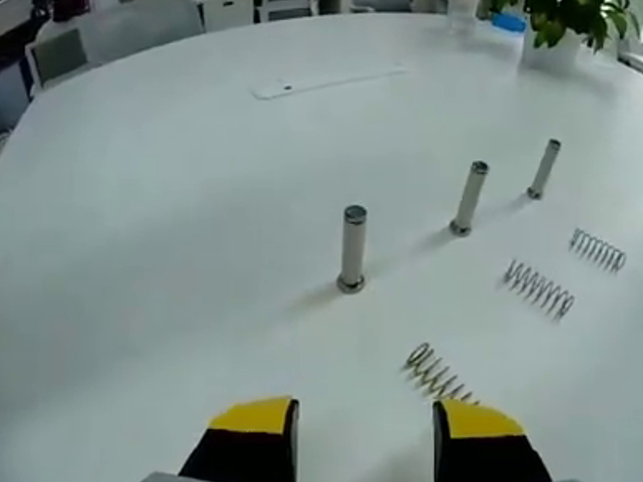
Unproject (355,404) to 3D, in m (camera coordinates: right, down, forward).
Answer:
(0.015, 0.083, 0.163)

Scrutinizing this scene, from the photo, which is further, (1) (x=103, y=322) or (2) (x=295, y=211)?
(2) (x=295, y=211)

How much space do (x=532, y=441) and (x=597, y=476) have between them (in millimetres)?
50

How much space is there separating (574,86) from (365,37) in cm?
50.1

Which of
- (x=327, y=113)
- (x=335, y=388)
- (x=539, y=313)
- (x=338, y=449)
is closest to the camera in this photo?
(x=338, y=449)

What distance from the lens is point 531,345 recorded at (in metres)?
0.178

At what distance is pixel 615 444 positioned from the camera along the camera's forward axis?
121 millimetres

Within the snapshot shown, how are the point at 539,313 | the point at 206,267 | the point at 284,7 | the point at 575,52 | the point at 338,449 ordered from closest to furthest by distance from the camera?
1. the point at 338,449
2. the point at 539,313
3. the point at 206,267
4. the point at 575,52
5. the point at 284,7

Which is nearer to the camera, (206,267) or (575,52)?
(206,267)

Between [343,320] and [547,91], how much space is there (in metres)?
0.615

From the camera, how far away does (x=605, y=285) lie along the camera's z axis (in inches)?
7.98

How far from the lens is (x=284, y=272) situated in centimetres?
22.7

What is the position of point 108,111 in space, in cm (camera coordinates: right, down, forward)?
(-35.2, -20.4, 46.3)

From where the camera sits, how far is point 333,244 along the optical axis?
24.3cm

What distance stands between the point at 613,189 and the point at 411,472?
37.4 cm

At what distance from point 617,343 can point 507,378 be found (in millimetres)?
96

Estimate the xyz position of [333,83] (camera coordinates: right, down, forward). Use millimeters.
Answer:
(13, -229, 474)

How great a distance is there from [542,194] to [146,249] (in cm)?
35.0

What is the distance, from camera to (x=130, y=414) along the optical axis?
15.6 cm

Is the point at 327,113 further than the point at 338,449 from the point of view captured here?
Yes

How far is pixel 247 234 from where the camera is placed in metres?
0.253

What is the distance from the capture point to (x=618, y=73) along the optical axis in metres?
0.863

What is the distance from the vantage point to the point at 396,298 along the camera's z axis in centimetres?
20.9
